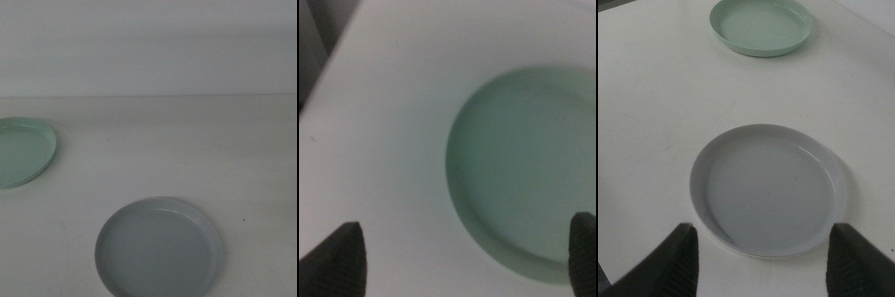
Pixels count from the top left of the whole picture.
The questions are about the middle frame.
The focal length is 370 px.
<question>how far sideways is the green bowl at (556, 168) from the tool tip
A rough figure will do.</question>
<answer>8 centimeters right</answer>
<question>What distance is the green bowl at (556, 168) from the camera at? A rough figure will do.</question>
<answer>33 centimeters</answer>
